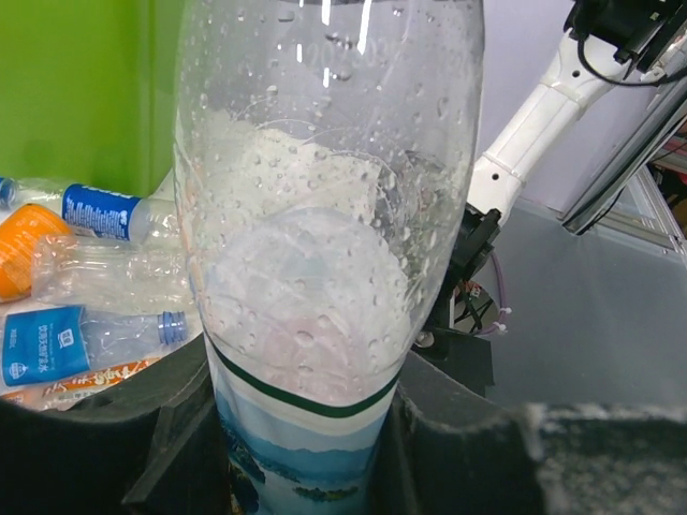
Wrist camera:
[INFO] the bottle at (330,215) ↔ the spot at (266,163) distance (centimetres): 1.1
[INFO] straight-line distance the spot at (633,394) to the spot at (170,23) (centimetres): 68.5
[INFO] Distance (the spot at (39,145), the spot at (89,165)) (centimetres): 5.4
[INFO] the spot at (203,414) distance from the spot at (288,476) (centimetres): 1.9
[INFO] camera-to-spot at (89,165) distance (centimetres): 50.6
[INFO] the spot at (633,394) depth (from camera) (centimetres): 58.8
[INFO] camera depth of the spot at (39,145) (centimetres): 48.8
